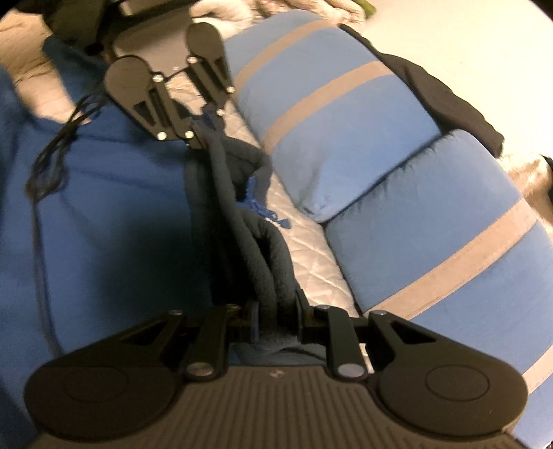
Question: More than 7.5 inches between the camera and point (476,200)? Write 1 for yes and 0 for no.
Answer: 1

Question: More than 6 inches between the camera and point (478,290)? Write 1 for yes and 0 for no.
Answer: 1

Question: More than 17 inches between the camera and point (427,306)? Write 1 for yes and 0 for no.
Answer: 0

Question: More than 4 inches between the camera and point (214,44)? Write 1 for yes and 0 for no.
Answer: 1

